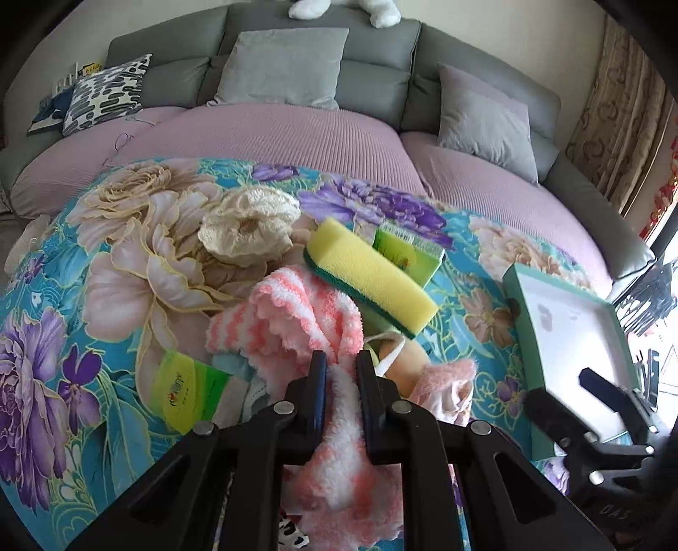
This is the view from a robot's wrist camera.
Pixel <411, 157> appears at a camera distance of 24.5 inches.
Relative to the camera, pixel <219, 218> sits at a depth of 8.6 inches.
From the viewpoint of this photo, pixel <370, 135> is 21.3 inches away.
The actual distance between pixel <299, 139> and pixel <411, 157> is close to 13.2 inches.
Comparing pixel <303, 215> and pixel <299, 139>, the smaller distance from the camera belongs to pixel <303, 215>.
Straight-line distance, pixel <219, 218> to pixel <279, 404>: 7.8 inches.
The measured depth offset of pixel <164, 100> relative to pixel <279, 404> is 22.5 inches.
